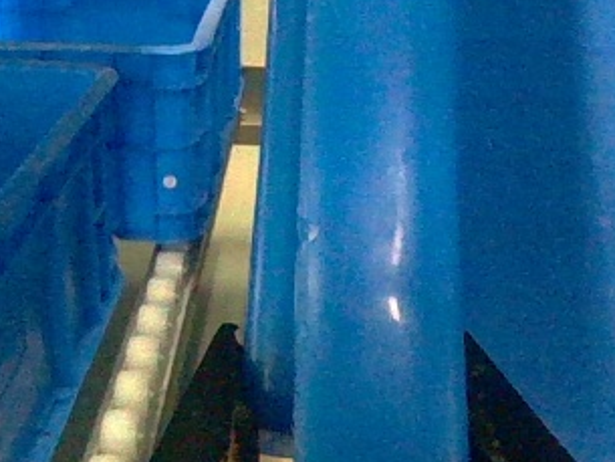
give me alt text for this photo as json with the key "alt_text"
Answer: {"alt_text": "close view of blue plastic crates beside a row of white rollers, with dark gripper tips at the bottom"}
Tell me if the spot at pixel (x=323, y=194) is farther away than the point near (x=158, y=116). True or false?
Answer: False.
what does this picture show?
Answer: it's a close-up of blue plastic crates near a strip of white rollers, with two dark pointed gripper fingers at the bottom edge.
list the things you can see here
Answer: blue plastic crates, white rollers, dark gripper fingers
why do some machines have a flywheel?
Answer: a flywheel stores rotational energy and helps keep the machine's speed steady.
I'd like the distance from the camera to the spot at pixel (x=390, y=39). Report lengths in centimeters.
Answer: 8.4 centimetres.
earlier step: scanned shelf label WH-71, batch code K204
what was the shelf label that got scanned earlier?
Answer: WH-71
